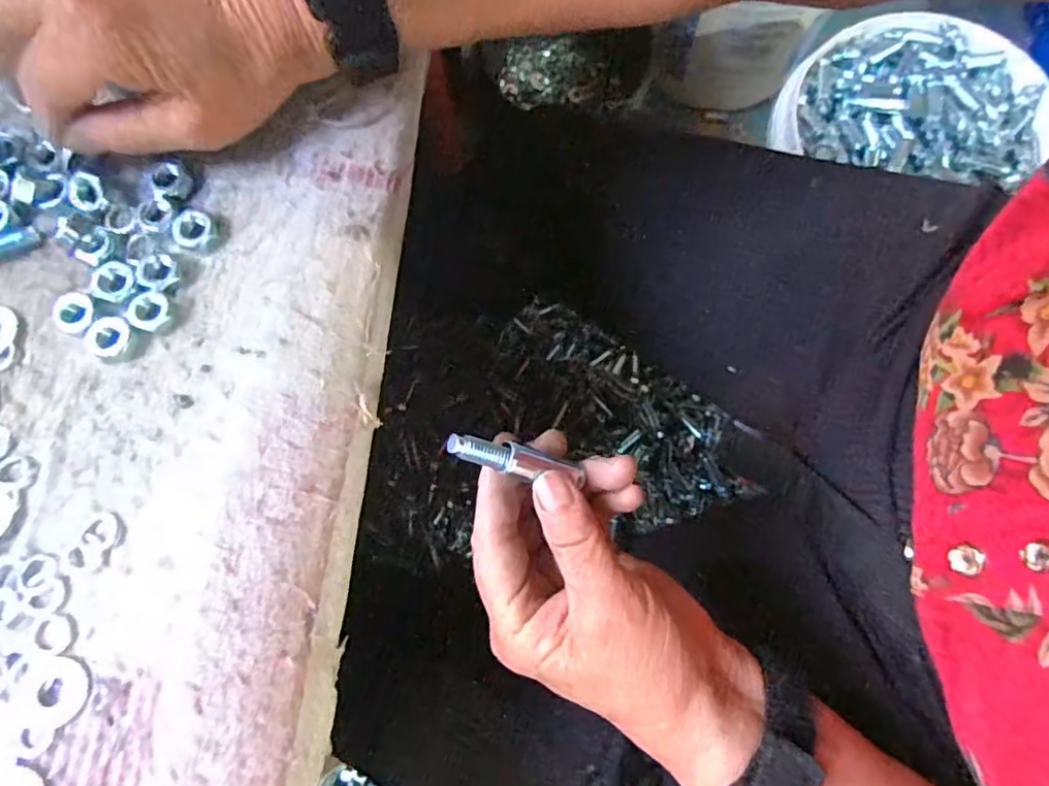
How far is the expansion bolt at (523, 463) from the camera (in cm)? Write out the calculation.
Opposite edges: (447, 440), (585, 481)
Real span ≈ 5.5 cm
Span in the image = √((585 − 447)² + (481 − 440)²) = 144 px
Focal length ≈ 590 px
Distance from the camera = focal length × real span / span in the image = 590 × 5.5 / 144 = 22.5 cm
